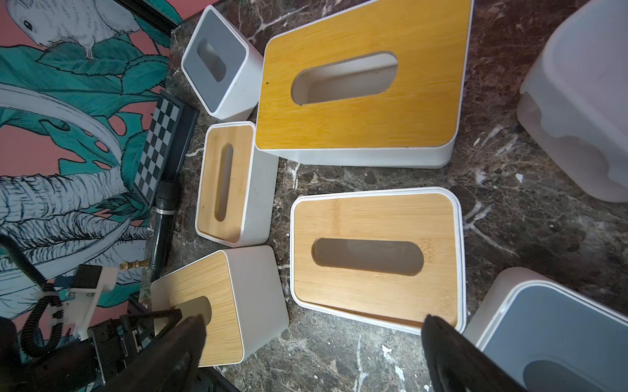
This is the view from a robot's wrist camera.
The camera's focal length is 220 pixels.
The additional distance from the camera to pixel (325, 214), beyond pixel (434, 269), is 5.9 centimeters.
For pixel (257, 368) versus pixel (387, 144), the deeper object is pixel (257, 368).
Pixel (396, 243) is at a depth of 21.2 centimeters.
Pixel (190, 371) appears at a camera distance of 8.5 centimeters.
The 3D distance between pixel (387, 144) and pixel (325, 214) comes to 10.1 centimeters.
